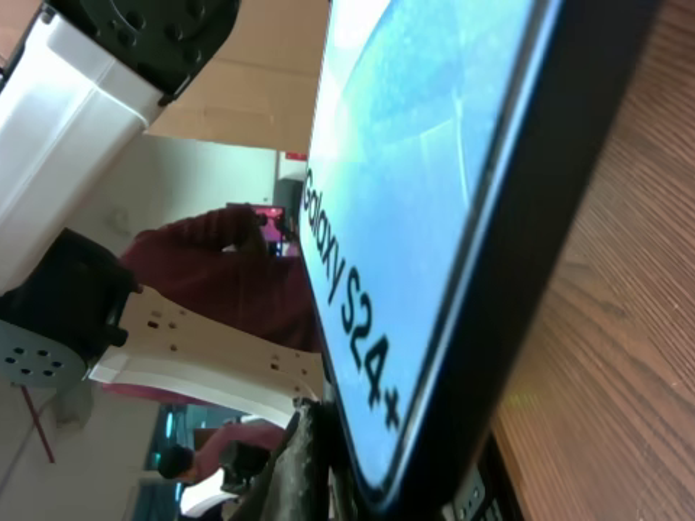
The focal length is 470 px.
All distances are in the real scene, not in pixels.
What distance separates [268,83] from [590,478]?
2.418ft

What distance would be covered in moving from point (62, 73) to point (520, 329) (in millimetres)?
223

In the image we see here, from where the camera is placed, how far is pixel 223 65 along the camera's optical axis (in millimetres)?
787

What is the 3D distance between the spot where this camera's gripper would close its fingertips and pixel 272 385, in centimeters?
29.7

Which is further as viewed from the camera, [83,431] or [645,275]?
[83,431]

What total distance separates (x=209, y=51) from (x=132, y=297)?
0.214 metres

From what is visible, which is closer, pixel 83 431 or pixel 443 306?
pixel 443 306

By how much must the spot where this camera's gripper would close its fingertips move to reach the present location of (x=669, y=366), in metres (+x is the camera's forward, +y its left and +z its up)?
(0.156, -0.174, -0.023)

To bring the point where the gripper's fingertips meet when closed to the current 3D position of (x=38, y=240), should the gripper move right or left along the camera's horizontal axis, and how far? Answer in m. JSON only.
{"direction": "left", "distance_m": 0.170}

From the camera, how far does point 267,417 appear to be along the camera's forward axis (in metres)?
0.393

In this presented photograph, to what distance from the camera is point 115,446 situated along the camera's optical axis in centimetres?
309.2

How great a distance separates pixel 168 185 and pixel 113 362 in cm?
340.7

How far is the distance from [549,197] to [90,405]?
3.717 meters

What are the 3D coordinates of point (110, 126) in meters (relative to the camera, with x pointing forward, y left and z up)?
(0.214, 0.108, 0.061)

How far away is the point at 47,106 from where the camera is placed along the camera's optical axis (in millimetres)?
207

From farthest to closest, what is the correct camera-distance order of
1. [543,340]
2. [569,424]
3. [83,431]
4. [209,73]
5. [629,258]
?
[83,431], [209,73], [543,340], [569,424], [629,258]

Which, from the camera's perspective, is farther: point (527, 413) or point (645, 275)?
point (527, 413)

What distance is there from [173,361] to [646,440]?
30.7cm

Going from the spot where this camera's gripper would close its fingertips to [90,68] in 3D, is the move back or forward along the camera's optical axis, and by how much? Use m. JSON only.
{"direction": "forward", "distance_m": 0.098}

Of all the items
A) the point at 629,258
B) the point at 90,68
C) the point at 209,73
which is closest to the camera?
the point at 90,68

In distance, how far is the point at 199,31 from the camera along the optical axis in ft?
0.597

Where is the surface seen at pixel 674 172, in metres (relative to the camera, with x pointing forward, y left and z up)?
(0.257, -0.182, 0.049)

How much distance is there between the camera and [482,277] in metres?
0.037

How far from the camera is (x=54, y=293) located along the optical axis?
29.8 centimetres

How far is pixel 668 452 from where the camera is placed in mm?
247

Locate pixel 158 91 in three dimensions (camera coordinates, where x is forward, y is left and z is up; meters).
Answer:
(0.200, 0.080, 0.072)

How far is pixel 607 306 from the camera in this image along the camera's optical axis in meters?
0.302
